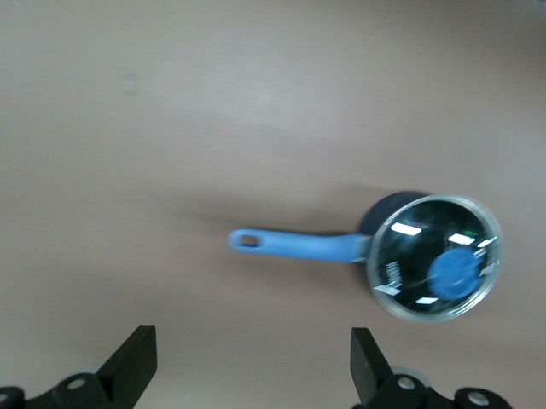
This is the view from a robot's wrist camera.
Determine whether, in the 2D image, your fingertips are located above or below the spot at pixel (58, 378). above
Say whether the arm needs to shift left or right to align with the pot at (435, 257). right
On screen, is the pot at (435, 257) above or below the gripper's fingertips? above
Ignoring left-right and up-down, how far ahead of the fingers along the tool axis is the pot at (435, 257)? 8.4 inches
